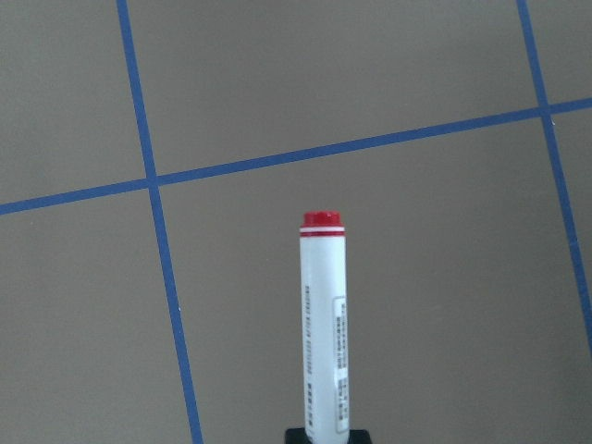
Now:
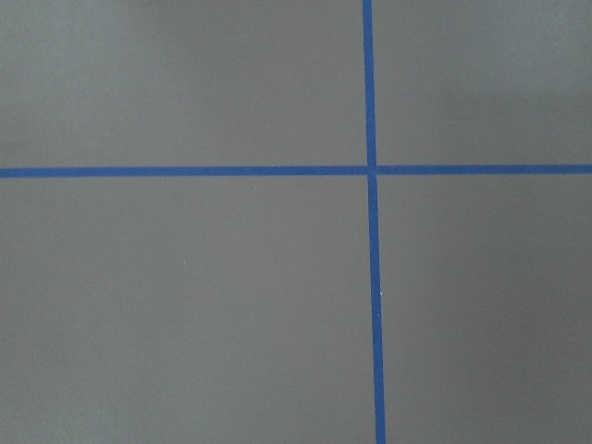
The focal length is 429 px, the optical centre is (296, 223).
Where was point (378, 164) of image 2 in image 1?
[158, 174]
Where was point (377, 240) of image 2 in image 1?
[168, 253]
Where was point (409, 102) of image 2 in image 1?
[181, 103]
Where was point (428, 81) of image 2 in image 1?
[199, 78]
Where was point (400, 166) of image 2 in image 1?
[182, 173]
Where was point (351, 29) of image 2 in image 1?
[109, 36]
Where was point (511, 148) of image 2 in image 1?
[296, 134]
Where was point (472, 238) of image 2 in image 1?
[268, 235]
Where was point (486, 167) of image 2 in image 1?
[272, 159]
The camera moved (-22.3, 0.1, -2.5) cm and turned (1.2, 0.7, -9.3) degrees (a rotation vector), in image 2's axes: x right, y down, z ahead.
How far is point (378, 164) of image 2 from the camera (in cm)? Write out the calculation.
Match in image 1: (158, 174)
Lens distortion: small
Corrected for the turn = (158, 174) rotated by (-1.2, -0.7, 9.3) degrees = (162, 161)
Shift in x = 162 − 378 = -216 px
Pixels from centre = 162 − 296 = -134 px
Depth = (focal length × move right − pixels from centre × move ahead) ÷ shift = (429 × (-22.3) − (-134) × (-2.5)) ÷ (-216) = (-9566.7 − 335) ÷ (-216) = -9901.7 ÷ (-216) = 45.8 cm
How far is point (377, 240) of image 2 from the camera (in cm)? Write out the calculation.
Match in image 1: (168, 253)
Lens distortion: small
Corrected for the turn = (168, 253) rotated by (-1.2, -0.7, 9.3) degrees = (158, 241)
Shift in x = 158 − 377 = -219 px
Pixels from centre = 158 − 296 = -138 px
Depth = (focal length × move right − pixels from centre × move ahead) ÷ shift = (429 × (-22.3) − (-138) × (-2.5)) ÷ (-219) = (-9566.7 − 345) ÷ (-219) = -9911.7 ÷ (-219) = 45.3 cm
